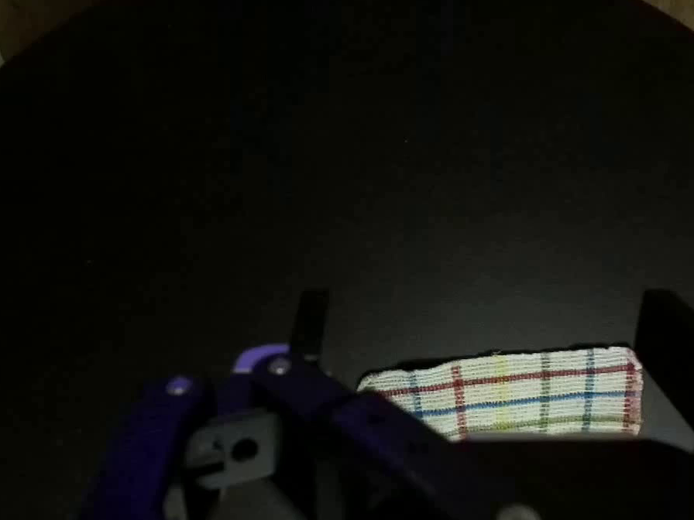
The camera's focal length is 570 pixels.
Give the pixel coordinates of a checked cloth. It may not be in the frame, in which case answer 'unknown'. column 526, row 391
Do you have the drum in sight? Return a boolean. False
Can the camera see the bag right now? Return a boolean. False
